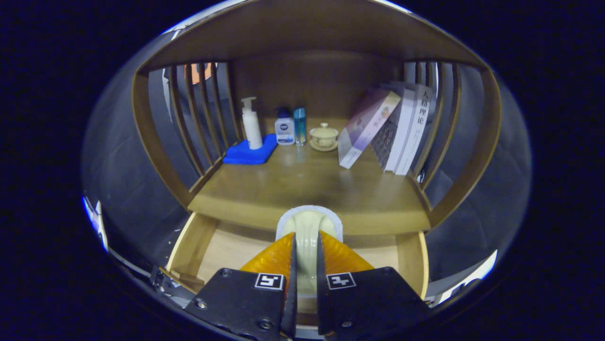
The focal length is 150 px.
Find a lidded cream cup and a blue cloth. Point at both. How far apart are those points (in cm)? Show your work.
Lidded cream cup: pixel (324, 136), depth ≈ 39.7 cm
Blue cloth: pixel (248, 154), depth ≈ 39.7 cm
Difference across the image ≈ 21.6 cm
Depth difference = 39.7 - 39.7 = 0.0 cm
Total distance = sqrt(difference across the image^2 + depth difference^2) = sqrt(21.6^2 + 0.0^2) = 21.6 cm
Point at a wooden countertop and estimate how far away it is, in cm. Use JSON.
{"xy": [302, 189], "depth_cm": 31.7}
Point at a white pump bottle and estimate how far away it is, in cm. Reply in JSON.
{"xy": [251, 124], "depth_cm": 39.6}
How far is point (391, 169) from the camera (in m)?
0.347
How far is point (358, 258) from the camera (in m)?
0.084
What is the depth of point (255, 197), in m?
0.299
